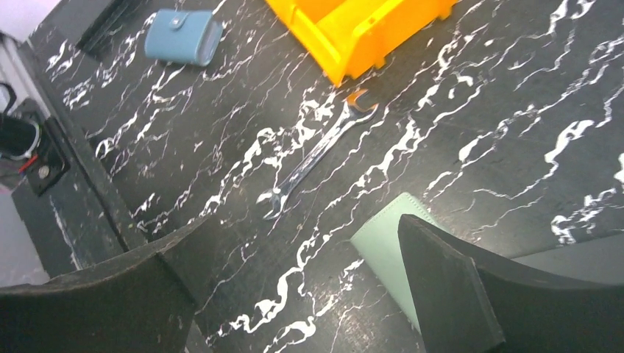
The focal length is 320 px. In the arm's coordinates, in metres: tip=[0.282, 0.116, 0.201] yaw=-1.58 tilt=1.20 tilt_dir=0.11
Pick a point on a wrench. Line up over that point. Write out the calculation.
Wrench: at (356, 115)
Where the gripper would land: (361, 250)
Gap right in the image ≈ 0.000 m
Gap up in the image ≈ 0.150 m
Image right, in the arm's axes = (cos(yaw), sin(yaw)) = (cos(-1.58), sin(-1.58)) = (-0.009, -1.000)
Image up, in the arm's axes = (-sin(yaw), cos(yaw)) = (1.000, -0.009)
Move = gap right · image right + gap up · image up = 0.000 · (-0.009, -1.000) + 0.150 · (1.000, -0.009) = (0.150, -0.001) m
Goal = tip + move = (0.282, 0.116) + (0.150, -0.001) = (0.432, 0.115) m
Distance to move = √(0.150² + (-0.001)²) = 0.150 m
Lined up before moving (within 0.02 m)? 0.150 ≥ 0.02, so no
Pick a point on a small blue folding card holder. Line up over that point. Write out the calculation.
Small blue folding card holder: at (185, 32)
Where the gripper would land: (361, 250)
Gap right in the image ≈ -0.225 m
Gap up in the image ≈ 0.303 m
Image right, in the arm's axes = (cos(yaw), sin(yaw)) = (cos(-1.58), sin(-1.58)) = (-0.009, -1.000)
Image up, in the arm's axes = (-sin(yaw), cos(yaw)) = (1.000, -0.009)
Move = gap right · image right + gap up · image up = -0.225 · (-0.009, -1.000) + 0.303 · (1.000, -0.009) = (0.305, 0.222) m
Goal = tip + move = (0.282, 0.116) + (0.305, 0.222) = (0.587, 0.338) m
Distance to move = √(0.305² + 0.222²) = 0.377 m
Lined up before moving (within 0.02 m)? 0.377 ≥ 0.02, so no
